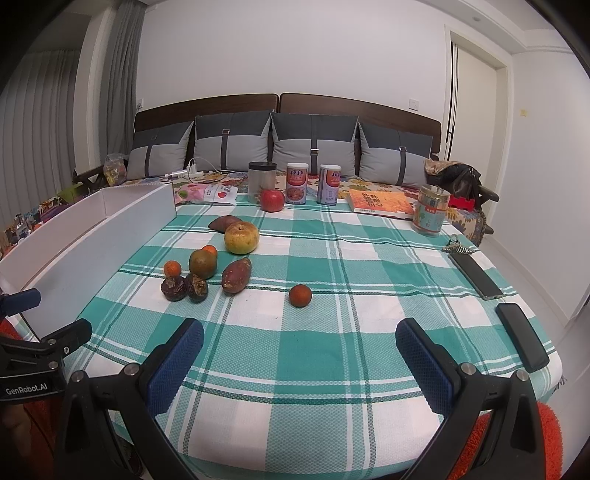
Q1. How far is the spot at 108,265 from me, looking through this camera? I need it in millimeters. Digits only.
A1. 313

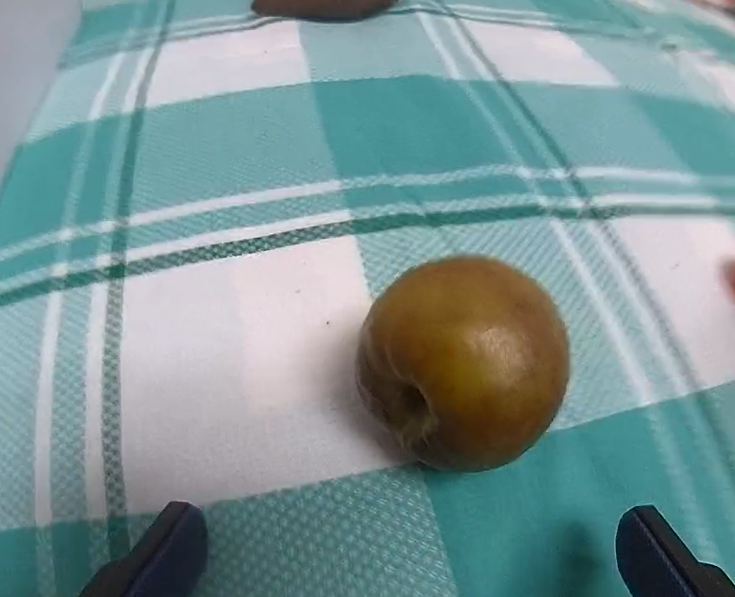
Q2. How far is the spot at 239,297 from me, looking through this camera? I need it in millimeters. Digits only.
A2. 153

